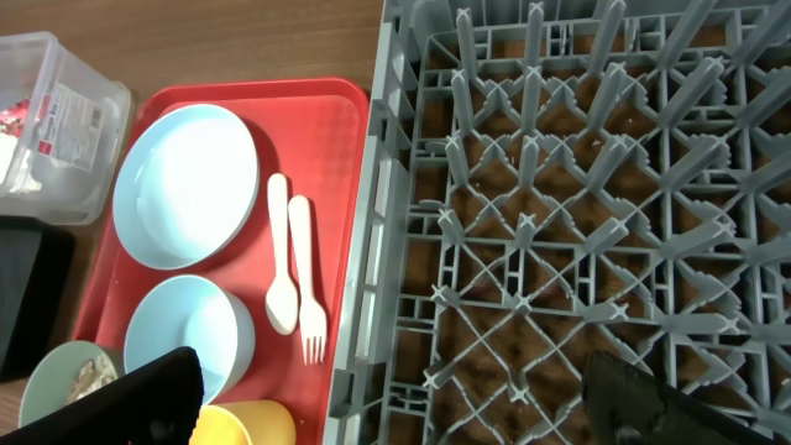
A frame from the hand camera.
Q: In which direction and by how much should the end effector translate sideways to align with the light blue bowl @ [190, 314]? (in centimetres)
A: left by 19.8 cm
Q: Advance the TCP 10 cm along its approach direction: would it remain short of the light blue bowl @ [190, 314]? Yes or no?
A: yes
